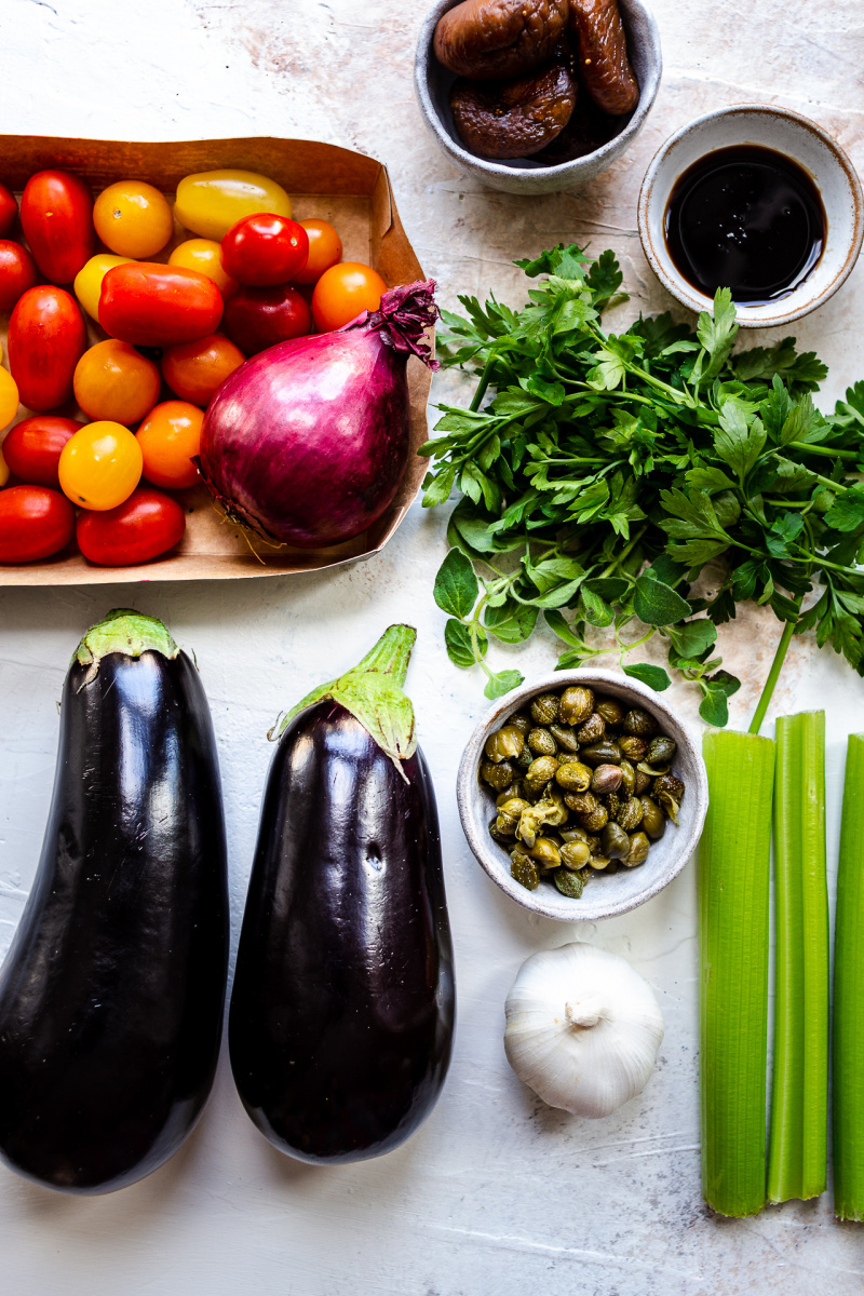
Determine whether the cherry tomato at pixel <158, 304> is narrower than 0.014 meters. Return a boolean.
false
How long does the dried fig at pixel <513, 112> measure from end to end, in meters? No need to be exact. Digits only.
0.04
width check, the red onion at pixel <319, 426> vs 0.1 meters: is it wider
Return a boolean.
false
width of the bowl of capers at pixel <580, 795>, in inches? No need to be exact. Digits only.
3
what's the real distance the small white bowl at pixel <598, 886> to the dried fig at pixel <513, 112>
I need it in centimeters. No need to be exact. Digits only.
27
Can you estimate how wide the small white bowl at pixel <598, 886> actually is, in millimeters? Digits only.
86
